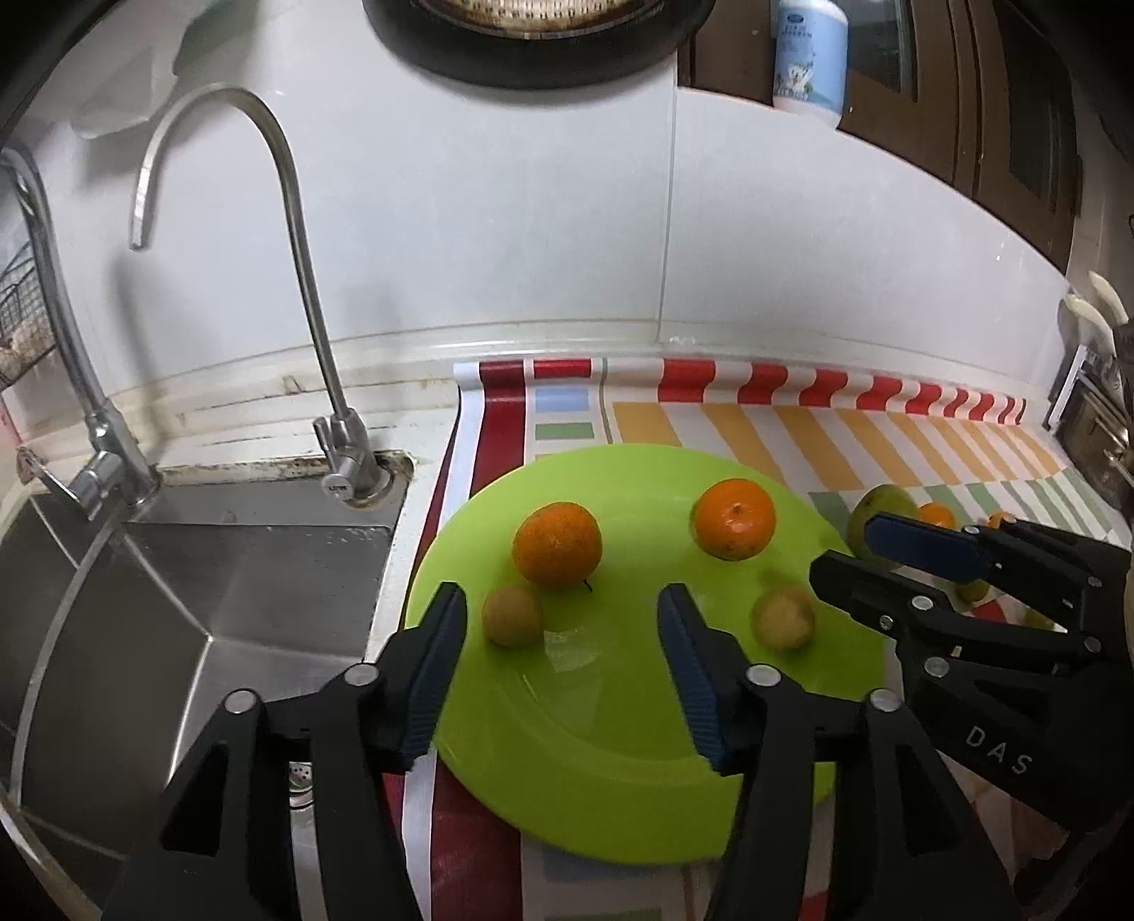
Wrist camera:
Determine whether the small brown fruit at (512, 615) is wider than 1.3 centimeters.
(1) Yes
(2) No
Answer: (1)
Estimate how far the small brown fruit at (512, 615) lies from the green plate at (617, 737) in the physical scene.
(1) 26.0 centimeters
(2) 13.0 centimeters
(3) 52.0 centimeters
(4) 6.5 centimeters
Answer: (4)
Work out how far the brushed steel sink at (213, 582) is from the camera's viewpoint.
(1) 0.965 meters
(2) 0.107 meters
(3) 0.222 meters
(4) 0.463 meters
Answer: (3)
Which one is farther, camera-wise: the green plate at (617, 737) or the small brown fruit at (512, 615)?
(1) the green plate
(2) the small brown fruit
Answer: (2)
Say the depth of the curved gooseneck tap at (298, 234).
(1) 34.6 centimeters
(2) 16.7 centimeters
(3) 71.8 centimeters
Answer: (2)
